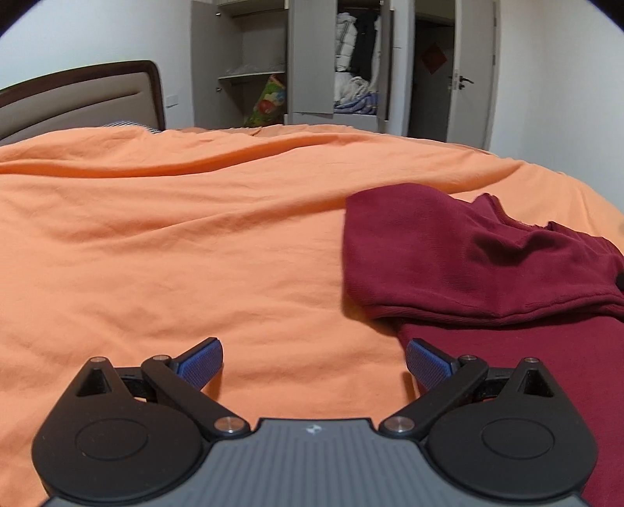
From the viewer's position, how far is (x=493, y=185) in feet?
1.52

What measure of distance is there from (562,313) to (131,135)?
0.92 metres

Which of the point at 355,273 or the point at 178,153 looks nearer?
the point at 355,273

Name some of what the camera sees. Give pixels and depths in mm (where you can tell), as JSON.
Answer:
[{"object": "padded headboard", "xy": [78, 101]}, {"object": "bed", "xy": [156, 242], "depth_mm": 253}, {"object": "grey wardrobe", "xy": [312, 59], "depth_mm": 2133}]

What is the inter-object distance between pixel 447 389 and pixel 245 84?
351.5 centimetres

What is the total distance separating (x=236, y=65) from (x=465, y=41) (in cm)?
235.2

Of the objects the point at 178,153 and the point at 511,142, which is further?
the point at 511,142

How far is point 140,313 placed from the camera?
19.2cm

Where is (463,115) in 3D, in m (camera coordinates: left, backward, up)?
(-1.147, -1.855, 1.209)

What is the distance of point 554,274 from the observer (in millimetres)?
191

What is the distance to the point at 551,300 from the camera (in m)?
0.17

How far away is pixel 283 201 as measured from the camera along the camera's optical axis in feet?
0.98

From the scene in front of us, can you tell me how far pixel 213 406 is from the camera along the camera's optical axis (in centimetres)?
6.9

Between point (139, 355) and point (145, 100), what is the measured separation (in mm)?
1924

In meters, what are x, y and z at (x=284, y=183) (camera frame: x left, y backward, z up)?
(0.041, -0.363, 0.110)

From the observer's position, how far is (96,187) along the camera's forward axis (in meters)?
0.29

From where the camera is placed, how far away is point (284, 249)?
10.14 inches
